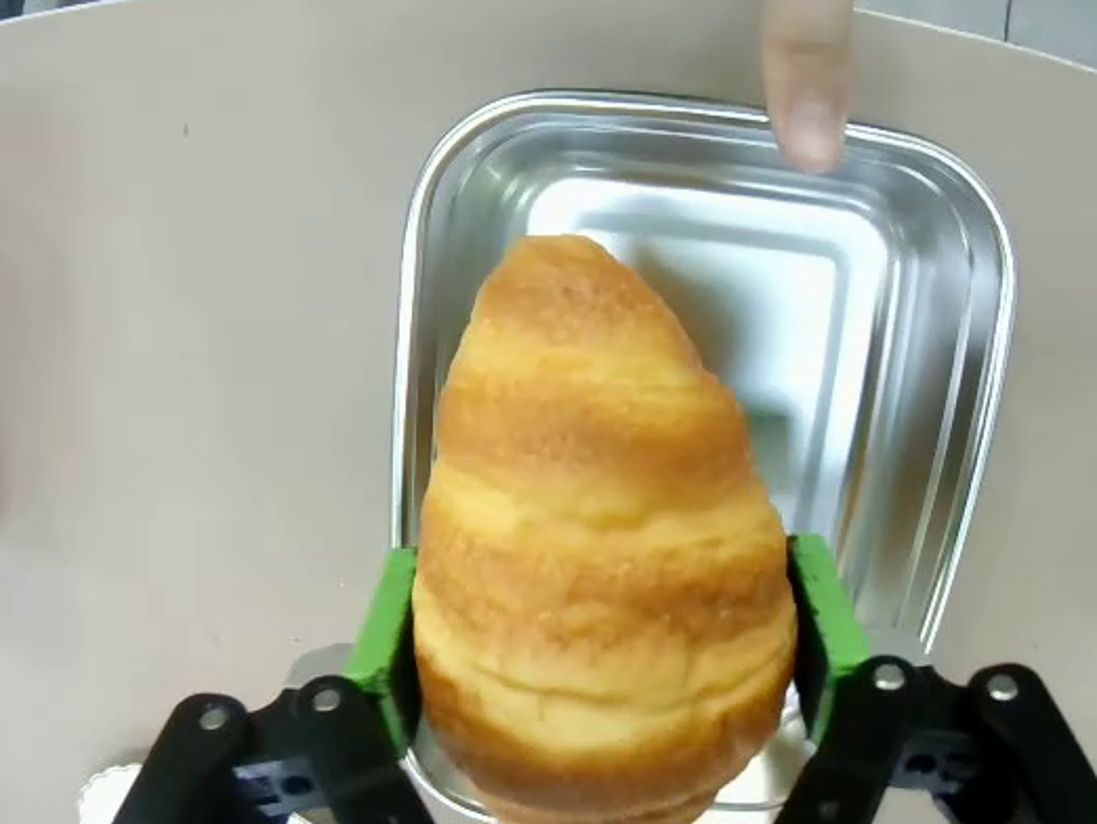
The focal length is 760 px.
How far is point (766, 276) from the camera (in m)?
0.195
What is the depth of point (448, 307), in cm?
16.8
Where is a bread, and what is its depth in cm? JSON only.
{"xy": [597, 541], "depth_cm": 9.9}
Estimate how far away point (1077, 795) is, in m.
0.066
